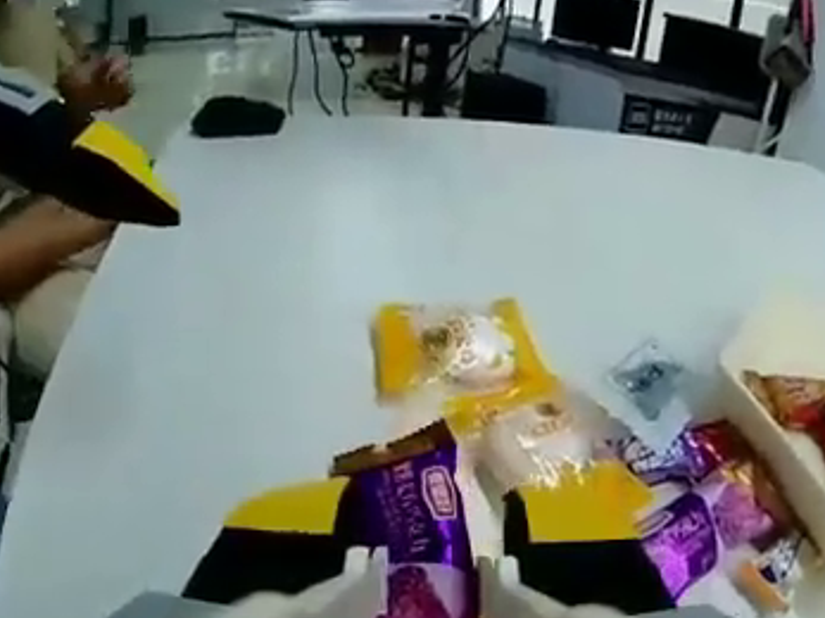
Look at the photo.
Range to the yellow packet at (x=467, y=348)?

8.0 in.

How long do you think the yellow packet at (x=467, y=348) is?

2.8 in.

